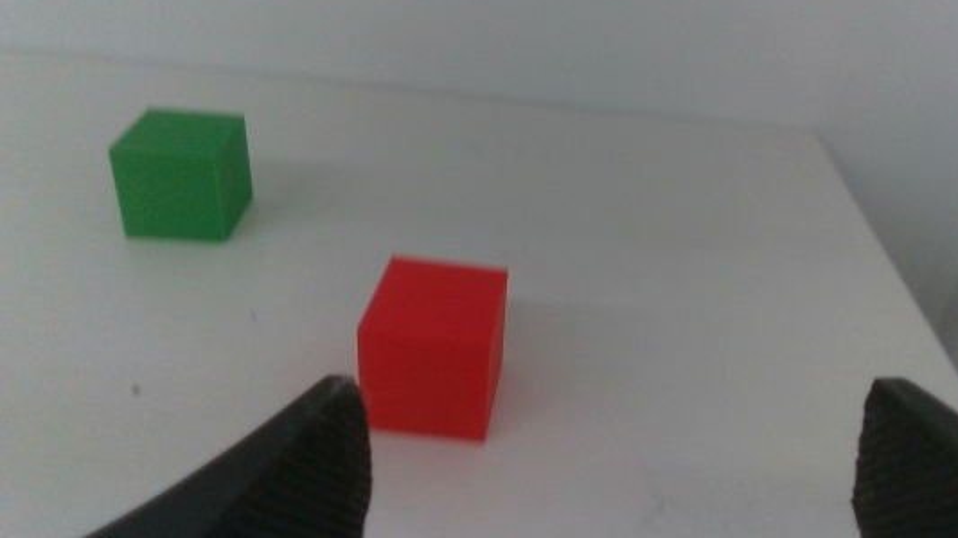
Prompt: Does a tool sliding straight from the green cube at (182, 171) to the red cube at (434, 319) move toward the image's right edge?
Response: Yes

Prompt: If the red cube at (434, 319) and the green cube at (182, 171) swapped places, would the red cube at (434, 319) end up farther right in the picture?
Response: No

